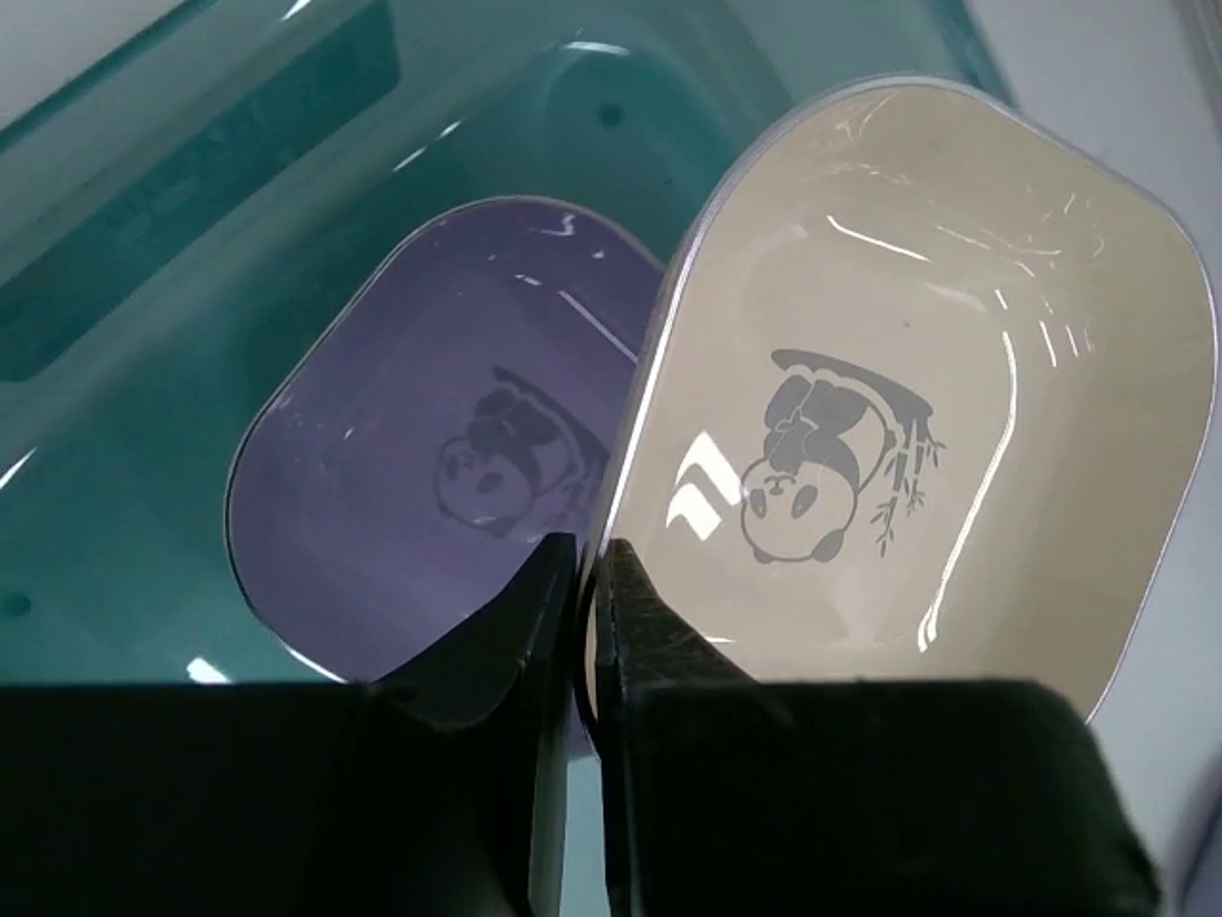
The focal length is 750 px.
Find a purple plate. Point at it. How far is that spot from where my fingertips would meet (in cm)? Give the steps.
Where the fingertips would meet: pixel (587, 550), depth ≈ 14.9 cm
Purple plate: pixel (440, 434), depth ≈ 22.3 cm
Ahead = object depth − fingertip depth = 22.3 − 14.9 = 7.4 cm
Right of the fingertips ≈ -4.7 cm
Down from the fingertips ≈ -2.7 cm
Total distance = √(ahead² + right² + down²) = √(7.4² + (-4.7)² + (-2.7)²) = 9.2 cm
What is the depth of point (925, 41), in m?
0.281
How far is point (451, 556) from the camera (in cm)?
22.8
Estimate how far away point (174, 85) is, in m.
0.139
